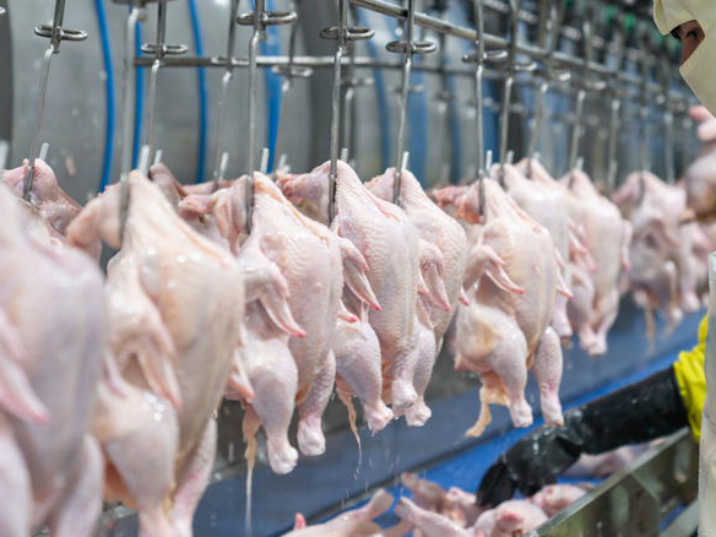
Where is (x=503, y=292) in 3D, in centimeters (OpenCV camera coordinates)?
(37, 6, 227)

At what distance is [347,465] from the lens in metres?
3.16

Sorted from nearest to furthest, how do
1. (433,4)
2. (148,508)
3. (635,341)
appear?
1. (148,508)
2. (433,4)
3. (635,341)

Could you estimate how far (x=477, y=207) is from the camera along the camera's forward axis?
7.81ft

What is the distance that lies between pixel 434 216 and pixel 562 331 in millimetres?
887

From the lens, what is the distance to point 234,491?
2792mm

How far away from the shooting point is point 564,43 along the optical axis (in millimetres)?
5492

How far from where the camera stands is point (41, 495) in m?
1.14

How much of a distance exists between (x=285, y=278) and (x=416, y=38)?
120 inches

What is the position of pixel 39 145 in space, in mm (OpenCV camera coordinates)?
(-916, -355, 2601)

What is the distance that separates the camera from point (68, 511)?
46.5 inches

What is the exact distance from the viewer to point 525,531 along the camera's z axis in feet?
8.70

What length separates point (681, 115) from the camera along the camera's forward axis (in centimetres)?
525

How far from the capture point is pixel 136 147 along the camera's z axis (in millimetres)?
2889

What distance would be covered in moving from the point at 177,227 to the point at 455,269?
906 mm

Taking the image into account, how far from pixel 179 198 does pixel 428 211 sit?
22.7 inches

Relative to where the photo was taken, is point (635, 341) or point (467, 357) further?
point (635, 341)

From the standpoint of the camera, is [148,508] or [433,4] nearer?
[148,508]

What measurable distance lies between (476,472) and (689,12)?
189cm

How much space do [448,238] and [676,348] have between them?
4576 millimetres

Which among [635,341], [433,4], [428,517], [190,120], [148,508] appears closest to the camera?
[148,508]

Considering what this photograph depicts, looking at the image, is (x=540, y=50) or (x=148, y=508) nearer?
(x=148, y=508)

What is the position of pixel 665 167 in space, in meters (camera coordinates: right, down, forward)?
(2.48, -0.82, 7.21)
